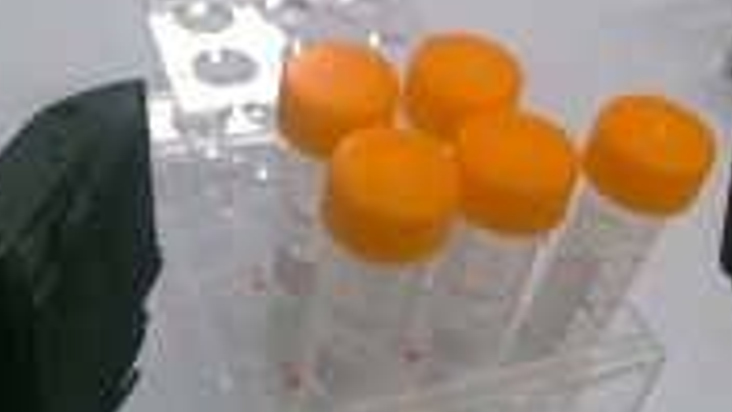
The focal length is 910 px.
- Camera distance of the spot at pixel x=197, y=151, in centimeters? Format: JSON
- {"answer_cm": 21.4}
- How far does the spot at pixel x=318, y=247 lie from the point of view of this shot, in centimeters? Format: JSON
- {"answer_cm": 16.9}
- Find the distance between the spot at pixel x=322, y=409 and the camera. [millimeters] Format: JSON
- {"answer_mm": 167}
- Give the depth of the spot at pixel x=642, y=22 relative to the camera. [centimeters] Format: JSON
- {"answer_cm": 42.1}
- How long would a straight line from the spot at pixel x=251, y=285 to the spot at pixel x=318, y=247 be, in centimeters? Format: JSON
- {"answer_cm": 2.3}
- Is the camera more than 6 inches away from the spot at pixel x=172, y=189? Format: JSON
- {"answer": true}
